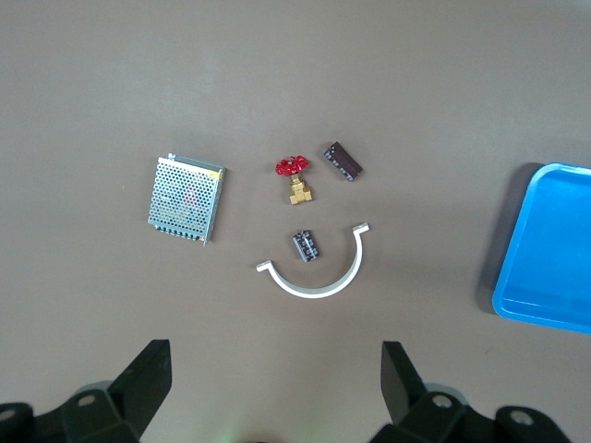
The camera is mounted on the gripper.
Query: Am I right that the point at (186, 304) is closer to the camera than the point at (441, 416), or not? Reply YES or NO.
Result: NO
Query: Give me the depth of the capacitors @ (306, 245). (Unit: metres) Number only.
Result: 0.590
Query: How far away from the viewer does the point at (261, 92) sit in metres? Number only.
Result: 0.567
